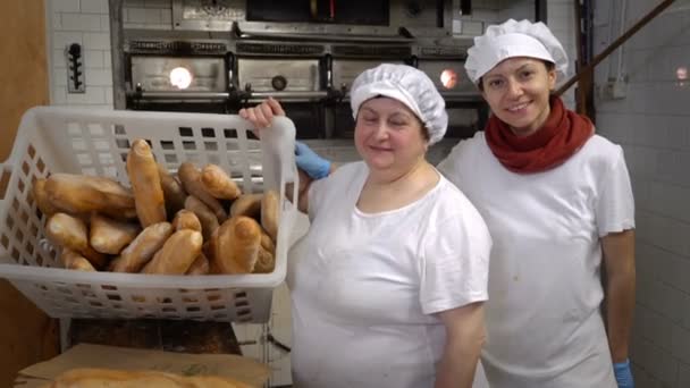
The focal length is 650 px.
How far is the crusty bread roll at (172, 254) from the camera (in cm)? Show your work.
Opposite edges: (141, 271), (200, 232)
Physical size ≈ 9.8 cm
Size in the image = √((200 − 141)² + (271 − 232)²) = 71 px
Depth = focal length × physical size / size in the image = 650 × 9.8 / 71 = 89.7 cm
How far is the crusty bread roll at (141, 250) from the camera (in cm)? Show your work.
Opposite edges: (167, 221), (120, 272)
Physical size ≈ 10.1 cm
Size in the image = √((167 − 120)² + (272 − 221)²) = 69 px
Depth = focal length × physical size / size in the image = 650 × 10.1 / 69 = 95.1 cm
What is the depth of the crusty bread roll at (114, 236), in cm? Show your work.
Opposite edges: (89, 232), (138, 232)
Physical size ≈ 7.5 cm
Size in the image = 138 − 89 = 49 px
Depth = focal length × physical size / size in the image = 650 × 7.5 / 49 = 99.5 cm
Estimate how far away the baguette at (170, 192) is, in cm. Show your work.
Opposite edges: (160, 164), (170, 219)
Physical size ≈ 9.3 cm
Size in the image = √((170 − 160)² + (219 − 164)²) = 56 px
Depth = focal length × physical size / size in the image = 650 × 9.3 / 56 = 107.9 cm
